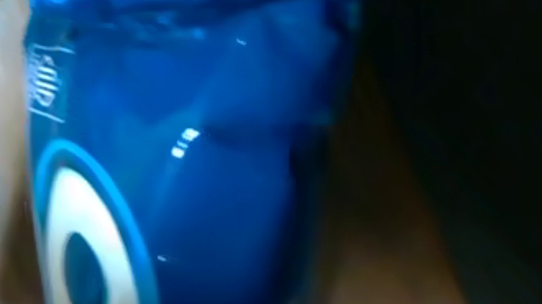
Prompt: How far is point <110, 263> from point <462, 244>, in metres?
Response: 0.090

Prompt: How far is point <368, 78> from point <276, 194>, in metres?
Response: 0.050

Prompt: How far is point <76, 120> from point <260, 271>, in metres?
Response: 0.032

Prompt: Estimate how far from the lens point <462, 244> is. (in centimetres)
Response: 13.1

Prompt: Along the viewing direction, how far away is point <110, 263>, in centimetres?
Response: 6.9

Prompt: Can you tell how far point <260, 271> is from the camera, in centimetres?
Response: 7.2

